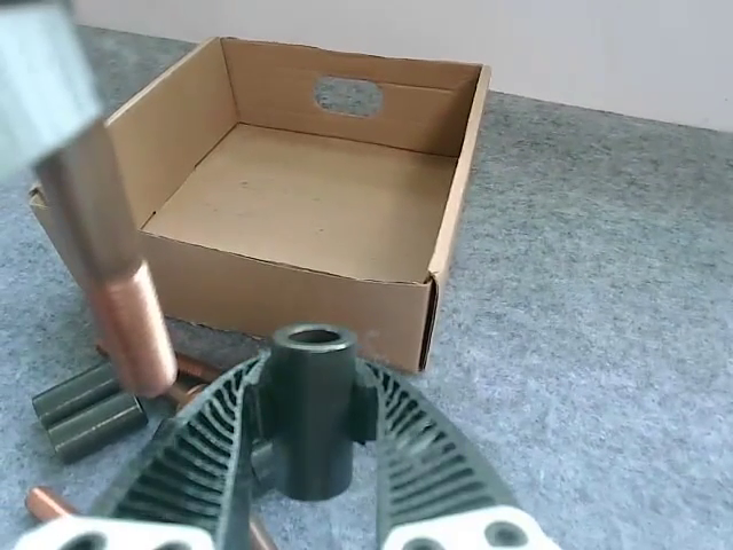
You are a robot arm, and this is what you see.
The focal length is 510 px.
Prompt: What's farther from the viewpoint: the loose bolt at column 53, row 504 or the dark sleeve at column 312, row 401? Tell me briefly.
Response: the loose bolt

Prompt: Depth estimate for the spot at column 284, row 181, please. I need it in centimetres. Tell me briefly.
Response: I'd estimate 34.8 cm.

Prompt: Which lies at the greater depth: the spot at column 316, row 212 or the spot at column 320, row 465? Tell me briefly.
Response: The spot at column 316, row 212 sits farther back.

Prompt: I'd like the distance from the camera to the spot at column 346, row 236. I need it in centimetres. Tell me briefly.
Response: 31.3 cm or so.

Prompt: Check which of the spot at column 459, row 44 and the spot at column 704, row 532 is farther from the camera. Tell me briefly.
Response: The spot at column 459, row 44 is more distant.

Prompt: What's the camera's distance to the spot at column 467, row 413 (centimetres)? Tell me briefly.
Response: 22.9 cm from the camera.

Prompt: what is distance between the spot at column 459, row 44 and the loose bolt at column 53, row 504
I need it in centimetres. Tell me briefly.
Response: Close to 39.5 cm.

